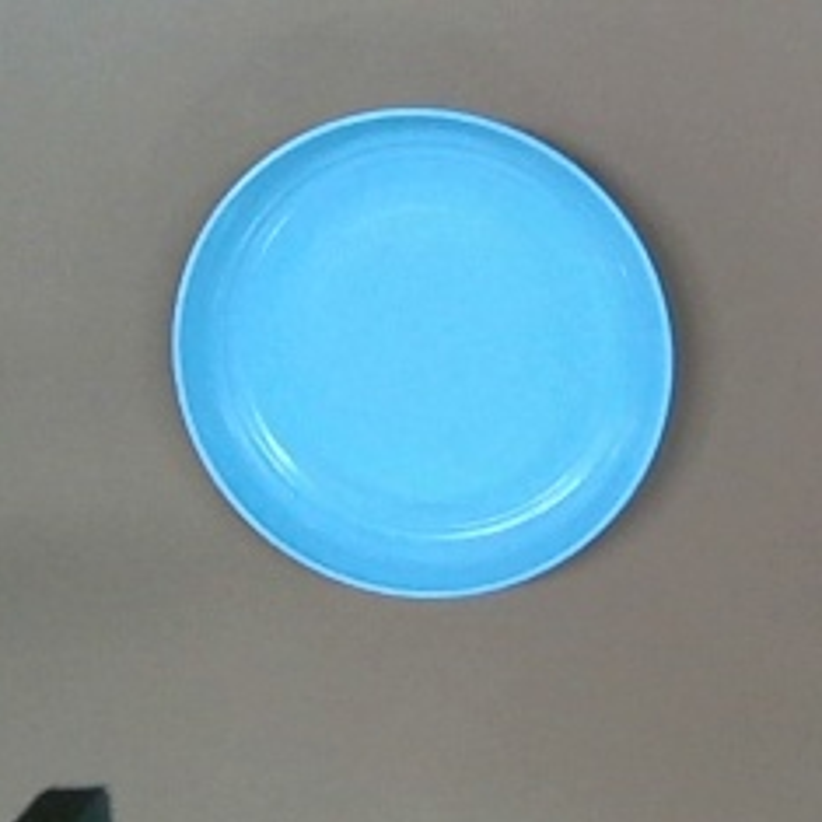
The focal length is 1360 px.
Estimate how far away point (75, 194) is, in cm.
55.2
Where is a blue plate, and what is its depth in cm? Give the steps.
Pixel: (424, 355)
Opposite edges: (173, 353), (673, 353)
Size in pixels = 673 - 173 = 500 px
Physical size ≈ 20.2 cm
Distance = focal length × physical size / size in pixels = 1360 × 20.2 / 500 = 54.9 cm
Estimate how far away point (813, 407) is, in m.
0.56
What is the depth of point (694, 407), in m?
0.56
